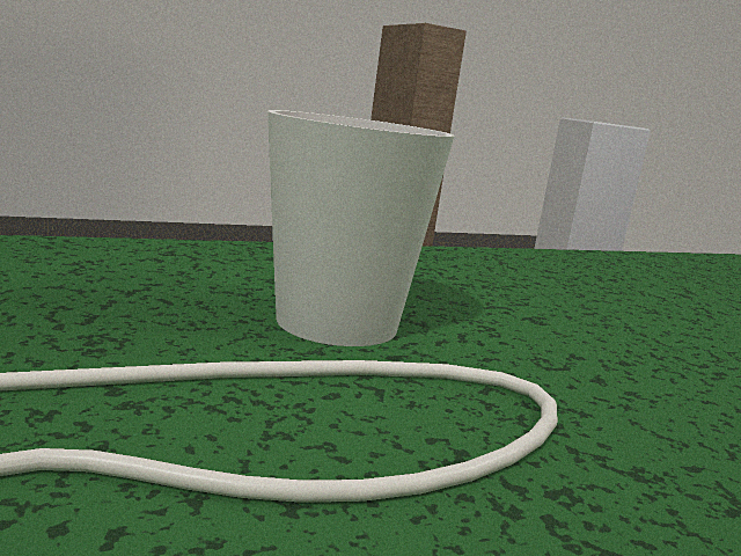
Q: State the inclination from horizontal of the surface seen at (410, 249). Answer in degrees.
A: 82
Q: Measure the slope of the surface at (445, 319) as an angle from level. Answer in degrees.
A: 0
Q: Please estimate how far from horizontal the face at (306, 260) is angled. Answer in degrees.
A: 82
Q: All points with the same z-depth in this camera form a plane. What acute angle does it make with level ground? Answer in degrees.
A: 75
